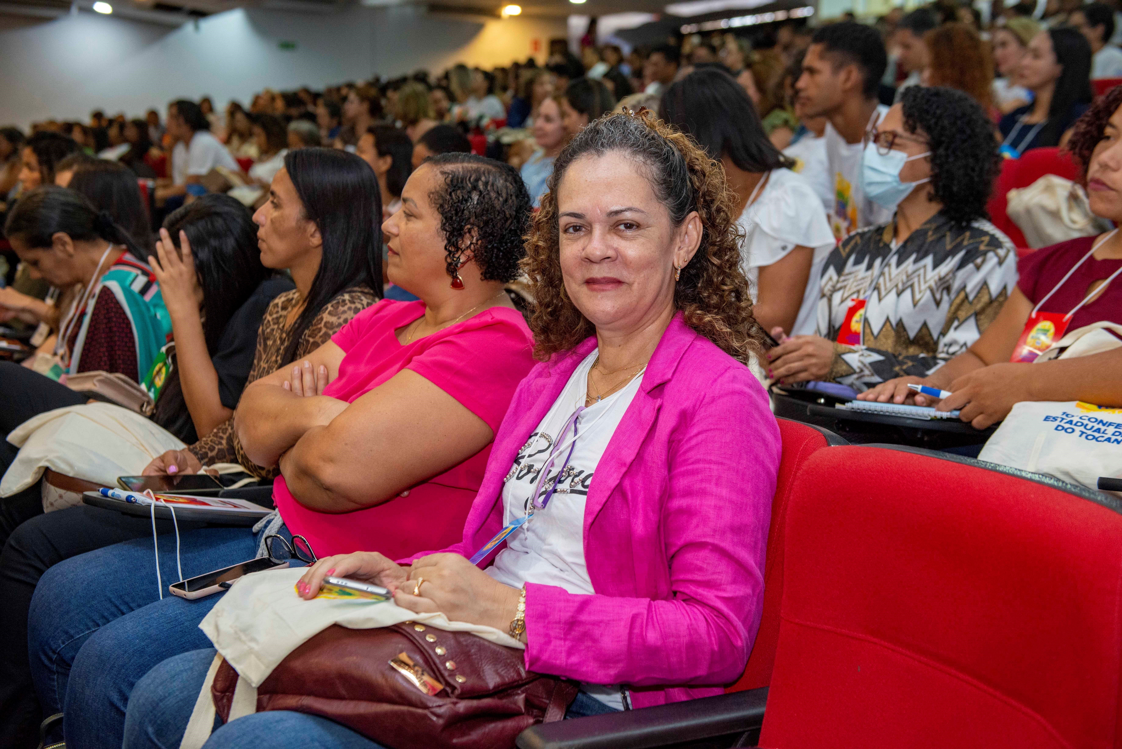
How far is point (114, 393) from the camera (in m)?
2.940
